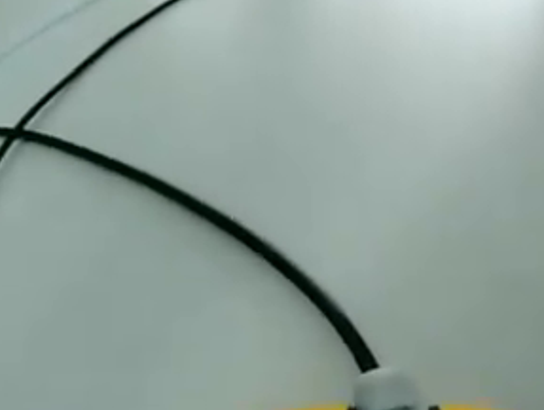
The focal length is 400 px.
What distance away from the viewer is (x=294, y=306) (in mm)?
147

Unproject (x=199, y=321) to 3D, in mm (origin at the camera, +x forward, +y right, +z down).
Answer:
(147, -29, 43)

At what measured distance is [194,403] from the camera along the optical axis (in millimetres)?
126

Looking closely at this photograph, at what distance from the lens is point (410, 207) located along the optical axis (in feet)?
0.561

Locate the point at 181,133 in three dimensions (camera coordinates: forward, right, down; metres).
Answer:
(0.219, -0.052, -0.039)

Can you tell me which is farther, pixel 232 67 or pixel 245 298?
pixel 232 67

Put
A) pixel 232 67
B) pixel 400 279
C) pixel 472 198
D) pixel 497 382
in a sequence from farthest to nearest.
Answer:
pixel 232 67 → pixel 472 198 → pixel 400 279 → pixel 497 382

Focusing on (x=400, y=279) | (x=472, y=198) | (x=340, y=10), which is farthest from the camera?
(x=340, y=10)

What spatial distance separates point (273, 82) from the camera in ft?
0.801

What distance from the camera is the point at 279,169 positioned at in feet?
0.634

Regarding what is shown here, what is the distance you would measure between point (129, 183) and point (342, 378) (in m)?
0.139

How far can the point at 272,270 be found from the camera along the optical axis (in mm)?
158

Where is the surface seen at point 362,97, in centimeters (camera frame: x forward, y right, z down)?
(22.8, 5.1, -6.4)

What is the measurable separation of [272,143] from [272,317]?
9.5cm

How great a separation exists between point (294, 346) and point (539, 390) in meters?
0.092

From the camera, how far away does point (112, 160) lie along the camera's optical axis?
8.07 inches

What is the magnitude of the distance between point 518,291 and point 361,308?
6.6cm

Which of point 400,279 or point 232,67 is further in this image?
point 232,67

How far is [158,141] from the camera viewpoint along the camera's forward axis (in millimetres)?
217

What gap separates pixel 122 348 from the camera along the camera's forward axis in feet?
0.467

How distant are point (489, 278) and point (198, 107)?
18.3 centimetres

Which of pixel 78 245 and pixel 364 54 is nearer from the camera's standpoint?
pixel 78 245

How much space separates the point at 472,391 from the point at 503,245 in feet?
0.227
